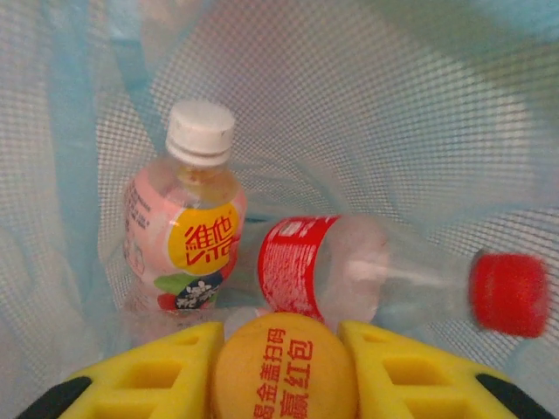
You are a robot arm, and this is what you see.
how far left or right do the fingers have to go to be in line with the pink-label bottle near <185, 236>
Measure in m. left 0.044 m
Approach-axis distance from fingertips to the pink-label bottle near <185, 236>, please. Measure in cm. about 7.0 cm
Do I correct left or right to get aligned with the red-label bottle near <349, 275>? right
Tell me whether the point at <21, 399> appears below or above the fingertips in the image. below
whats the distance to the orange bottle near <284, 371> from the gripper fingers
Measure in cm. about 2.6 cm
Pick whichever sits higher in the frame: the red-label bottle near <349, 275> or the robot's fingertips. the red-label bottle near <349, 275>
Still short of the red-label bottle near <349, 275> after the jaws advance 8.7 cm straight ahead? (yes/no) no
